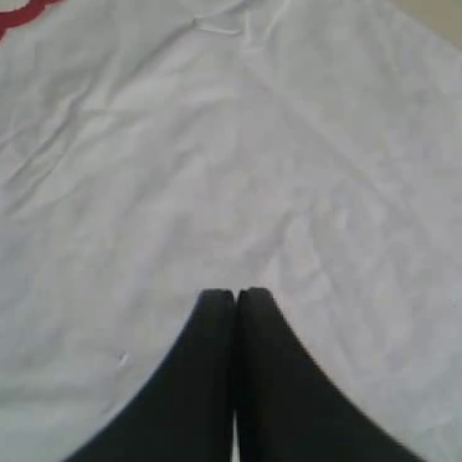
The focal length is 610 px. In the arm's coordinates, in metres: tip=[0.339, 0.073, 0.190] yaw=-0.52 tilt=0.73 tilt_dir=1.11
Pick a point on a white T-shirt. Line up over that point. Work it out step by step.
White T-shirt: pixel (135, 108)
Going straight down, the gripper lands at: (244, 377)
Gap right in the image ~ -0.069 m
Gap up in the image ~ 0.159 m
Image right, in the arm's axes = (cos(yaw), sin(yaw)) = (cos(-0.52), sin(-0.52)) = (0.868, -0.497)
Image up, in the arm's axes = (-sin(yaw), cos(yaw)) = (0.497, 0.868)
Move = gap right * image right + gap up * image up = -0.069 * (0.868, -0.497) + 0.159 * (0.497, 0.868) = (0.019, 0.172) m
New position = tip + move = (0.339, 0.073) + (0.019, 0.172) = (0.358, 0.245) m
Distance to move = sqrt(0.019**2 + 0.172**2) = 0.173 m
Lined up before the move (within 0.02 m)? 0.173 >= 0.02, so no
